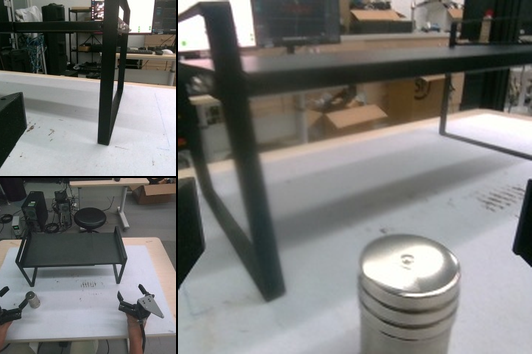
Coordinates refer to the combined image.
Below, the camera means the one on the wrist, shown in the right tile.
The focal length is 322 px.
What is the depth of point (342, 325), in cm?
19.9
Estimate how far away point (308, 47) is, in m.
1.606
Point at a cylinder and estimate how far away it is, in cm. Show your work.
Location: (410, 295)
Edges: (358, 294), (458, 294)
Apparent size = 458 − 358 = 100 px
Physical size ≈ 3.9 cm
Depth = focal length × physical size ÷ apparent size = 322 × 3.9 ÷ 100 = 12.6 cm
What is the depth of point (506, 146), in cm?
49.2
